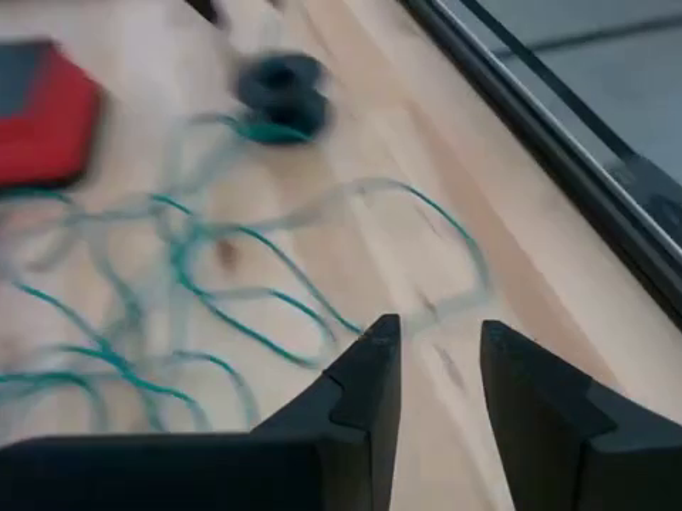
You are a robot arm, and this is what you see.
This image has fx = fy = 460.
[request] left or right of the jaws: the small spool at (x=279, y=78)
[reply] I'm going with left.
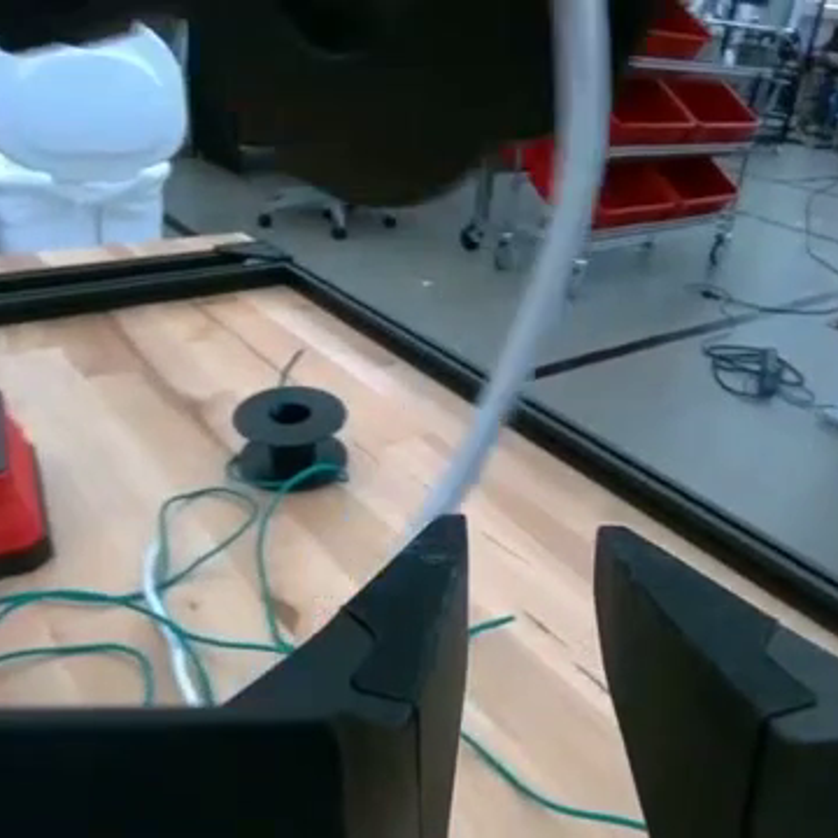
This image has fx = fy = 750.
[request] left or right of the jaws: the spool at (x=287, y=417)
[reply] I'm going with left.
